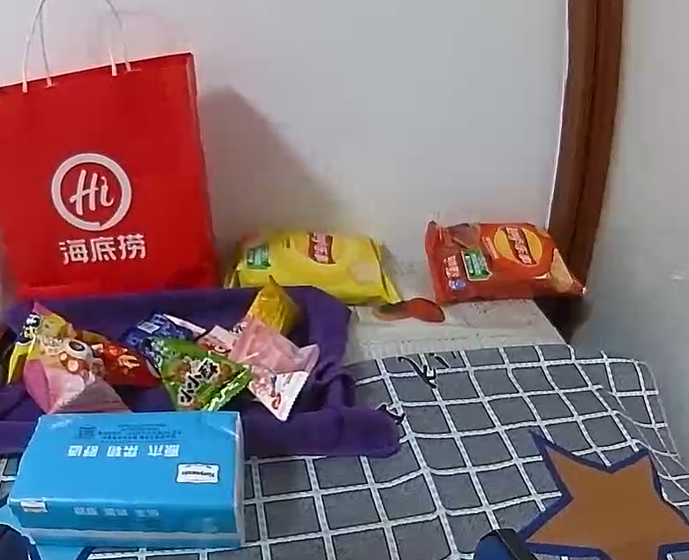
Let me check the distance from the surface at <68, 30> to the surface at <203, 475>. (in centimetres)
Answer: 51.3
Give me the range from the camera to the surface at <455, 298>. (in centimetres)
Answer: 63.0
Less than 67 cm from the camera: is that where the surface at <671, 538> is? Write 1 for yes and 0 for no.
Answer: 1
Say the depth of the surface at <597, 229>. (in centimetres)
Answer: 68.7
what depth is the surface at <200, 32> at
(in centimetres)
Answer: 55.8
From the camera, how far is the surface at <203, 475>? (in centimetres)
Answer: 31.3
